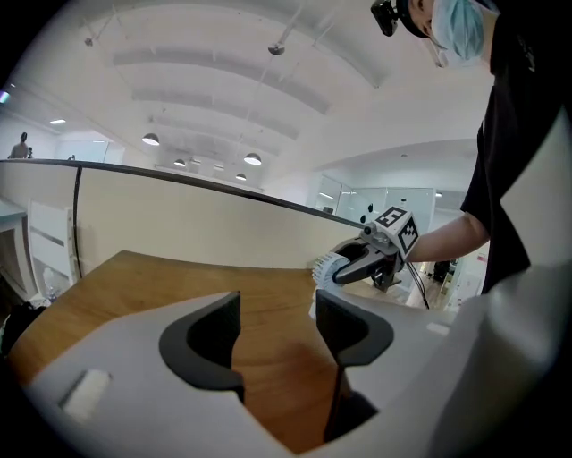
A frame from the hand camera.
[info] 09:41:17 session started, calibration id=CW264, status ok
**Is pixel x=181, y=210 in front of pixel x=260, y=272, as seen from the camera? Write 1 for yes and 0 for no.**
1

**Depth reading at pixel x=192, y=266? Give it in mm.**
around 382 millimeters

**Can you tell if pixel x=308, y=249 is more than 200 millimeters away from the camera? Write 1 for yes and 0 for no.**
1

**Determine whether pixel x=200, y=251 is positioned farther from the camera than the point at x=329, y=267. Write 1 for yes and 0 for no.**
1

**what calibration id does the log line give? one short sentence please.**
the calibration id is CW264.

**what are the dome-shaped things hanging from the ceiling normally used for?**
lighting the room

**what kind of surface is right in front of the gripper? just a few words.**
a brown wooden tabletop

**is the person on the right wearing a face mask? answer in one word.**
yes

